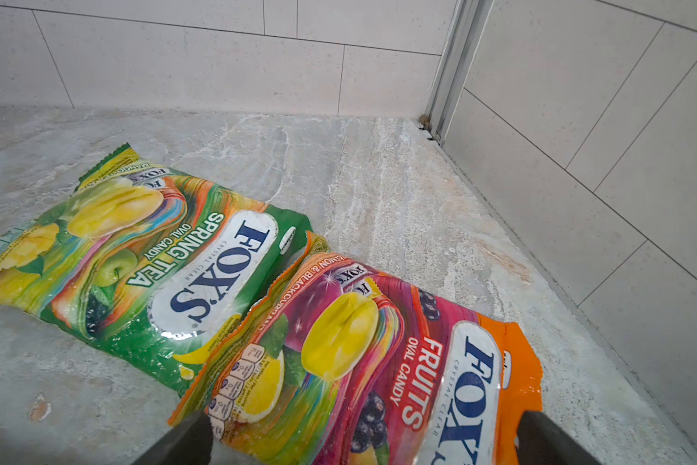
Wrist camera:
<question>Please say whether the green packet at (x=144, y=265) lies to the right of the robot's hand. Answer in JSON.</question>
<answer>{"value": false}</answer>
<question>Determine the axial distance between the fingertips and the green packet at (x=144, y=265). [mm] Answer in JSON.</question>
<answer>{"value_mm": 98}</answer>
